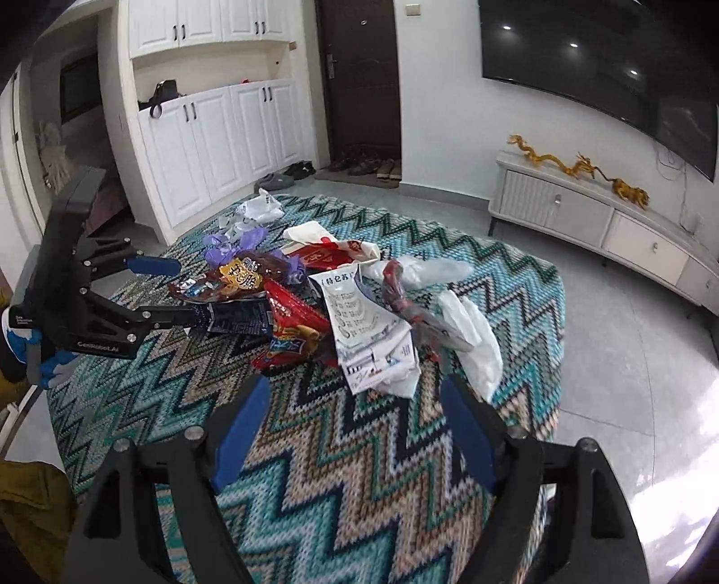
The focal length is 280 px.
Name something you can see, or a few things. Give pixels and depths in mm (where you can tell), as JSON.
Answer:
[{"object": "milk carton", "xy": [368, 332], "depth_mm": 183}, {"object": "clear plastic bag", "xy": [472, 338]}]

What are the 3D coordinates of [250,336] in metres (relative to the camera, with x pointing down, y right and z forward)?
(0.033, -0.103, 0.257)

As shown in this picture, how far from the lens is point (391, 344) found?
0.177 metres

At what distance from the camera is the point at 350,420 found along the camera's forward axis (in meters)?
0.191

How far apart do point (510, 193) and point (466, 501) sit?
1310 mm

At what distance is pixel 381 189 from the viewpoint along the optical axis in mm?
1823

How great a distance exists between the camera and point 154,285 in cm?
33.6

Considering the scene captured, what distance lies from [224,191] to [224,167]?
18.4cm

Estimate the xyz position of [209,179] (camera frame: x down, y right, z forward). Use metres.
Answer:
(-0.866, -1.026, 1.594)

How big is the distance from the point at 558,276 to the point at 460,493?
0.291m

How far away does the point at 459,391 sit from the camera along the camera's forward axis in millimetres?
94

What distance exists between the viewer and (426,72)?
1089 millimetres

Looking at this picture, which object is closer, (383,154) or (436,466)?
(436,466)

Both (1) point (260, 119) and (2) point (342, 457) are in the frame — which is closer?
(2) point (342, 457)

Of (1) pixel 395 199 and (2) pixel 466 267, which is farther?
(1) pixel 395 199

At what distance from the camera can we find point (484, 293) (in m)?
0.279

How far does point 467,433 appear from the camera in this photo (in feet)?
0.263

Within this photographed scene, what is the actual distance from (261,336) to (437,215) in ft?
4.712
